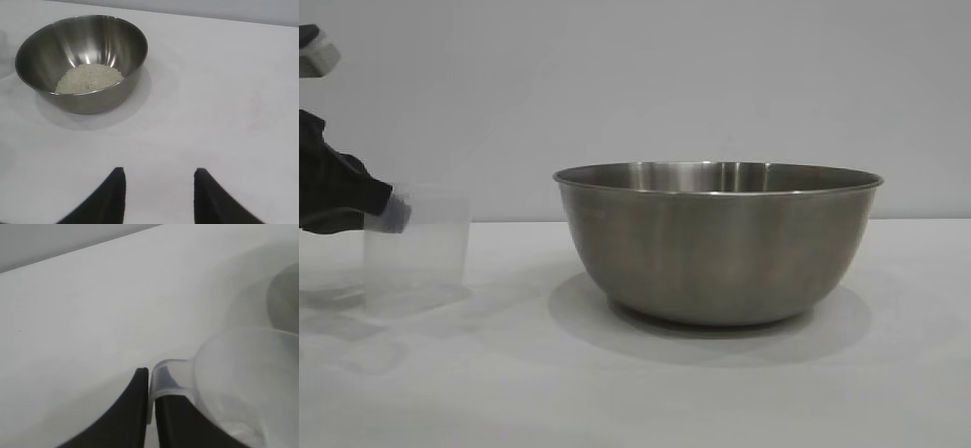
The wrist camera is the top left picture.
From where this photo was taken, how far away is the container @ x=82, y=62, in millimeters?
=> 472mm
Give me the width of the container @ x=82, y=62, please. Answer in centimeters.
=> 18.1cm
